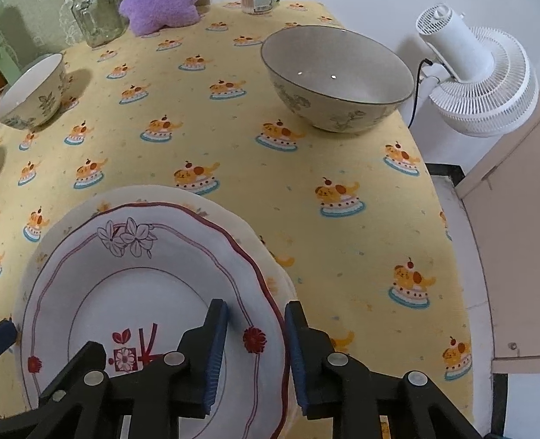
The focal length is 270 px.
the spot at <139, 277> vs the spot at <157, 173> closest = The spot at <139, 277>.
foreground pick, the spot at <124, 294> vs the spot at <388, 119> = The spot at <124, 294>.
distance from the spot at <127, 258> to the spot at <388, 119> = 26.6 cm.
the spot at <98, 280> depth (from camera) = 14.4 cm.
the spot at <265, 362> / the spot at <124, 294> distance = 9.8 cm.
shallower of the spot at <127, 258> and the spot at <265, 362> = The spot at <265, 362>.
